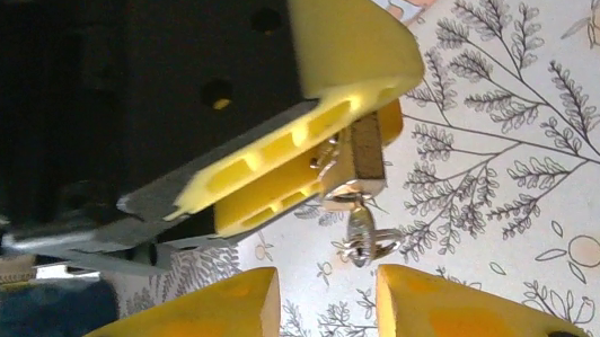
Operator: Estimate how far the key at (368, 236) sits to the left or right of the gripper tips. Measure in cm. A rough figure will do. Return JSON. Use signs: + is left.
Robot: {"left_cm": -1}
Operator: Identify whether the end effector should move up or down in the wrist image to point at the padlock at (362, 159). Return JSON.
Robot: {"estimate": "up"}
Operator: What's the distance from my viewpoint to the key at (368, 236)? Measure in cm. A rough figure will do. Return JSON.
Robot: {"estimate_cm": 11}
